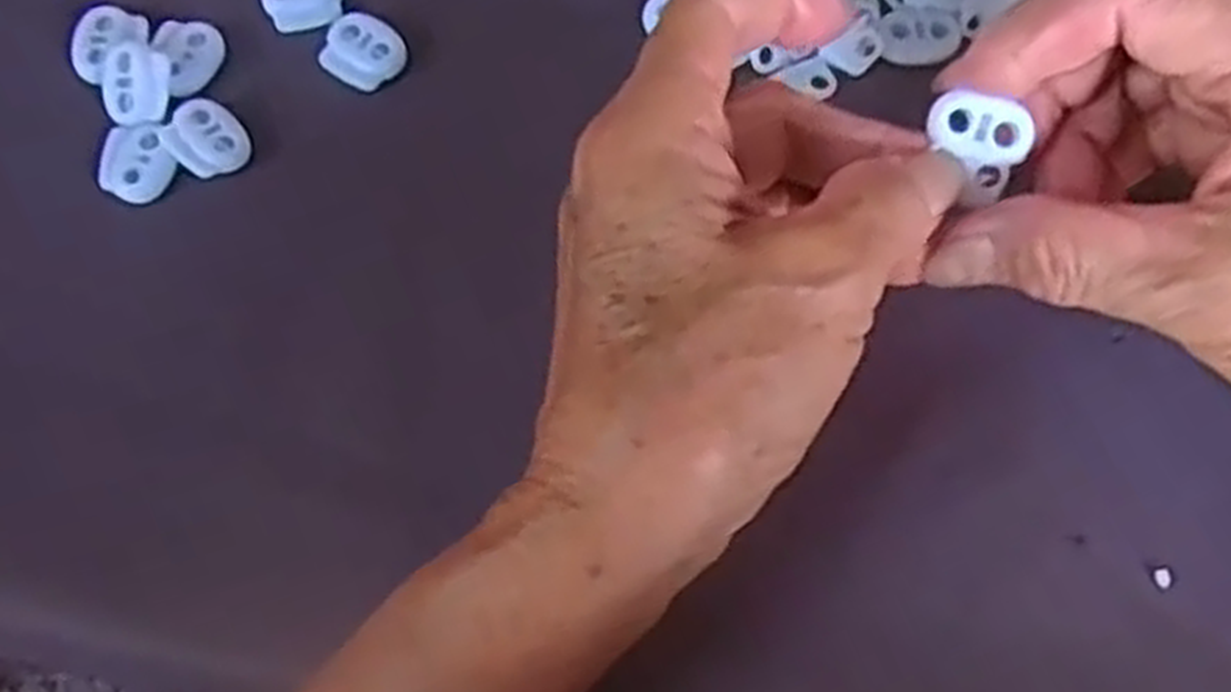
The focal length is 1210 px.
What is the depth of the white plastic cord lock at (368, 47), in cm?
32.7
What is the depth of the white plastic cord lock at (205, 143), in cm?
31.7
